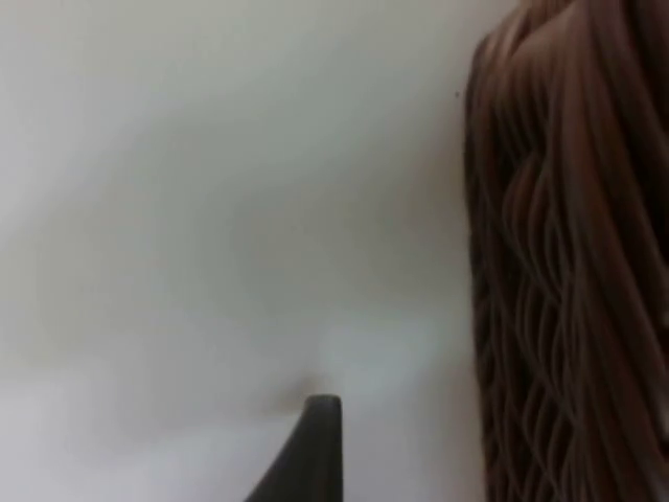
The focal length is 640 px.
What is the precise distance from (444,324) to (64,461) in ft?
0.274

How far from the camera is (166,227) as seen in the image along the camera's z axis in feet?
0.371

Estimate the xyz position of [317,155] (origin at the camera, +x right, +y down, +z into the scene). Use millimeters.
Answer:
(-4, -20, 122)

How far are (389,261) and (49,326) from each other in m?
0.066

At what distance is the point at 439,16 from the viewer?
124mm

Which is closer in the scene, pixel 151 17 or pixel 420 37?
pixel 151 17

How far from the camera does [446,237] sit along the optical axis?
0.141 metres

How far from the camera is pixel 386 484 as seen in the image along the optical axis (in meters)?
0.156

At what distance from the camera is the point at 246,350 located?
127 millimetres

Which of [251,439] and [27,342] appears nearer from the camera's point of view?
[27,342]

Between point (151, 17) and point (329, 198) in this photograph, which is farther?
point (329, 198)

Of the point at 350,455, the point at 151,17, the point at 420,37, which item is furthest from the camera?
the point at 350,455

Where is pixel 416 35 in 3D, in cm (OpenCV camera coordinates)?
(1.5, -4.3, 12.3)

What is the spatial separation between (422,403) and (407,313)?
2.5 centimetres

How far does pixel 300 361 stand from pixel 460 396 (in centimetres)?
4.7

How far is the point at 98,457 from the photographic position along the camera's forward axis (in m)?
0.120

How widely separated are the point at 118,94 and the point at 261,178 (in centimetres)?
2.8

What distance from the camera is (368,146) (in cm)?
12.6

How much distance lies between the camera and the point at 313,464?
0.120 metres

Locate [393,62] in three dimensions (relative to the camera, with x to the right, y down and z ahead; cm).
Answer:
(1.0, -3.8, 12.3)

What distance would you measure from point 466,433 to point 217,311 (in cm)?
7.7

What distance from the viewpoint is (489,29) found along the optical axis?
0.424 feet

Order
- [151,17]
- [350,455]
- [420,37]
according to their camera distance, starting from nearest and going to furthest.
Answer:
[151,17]
[420,37]
[350,455]
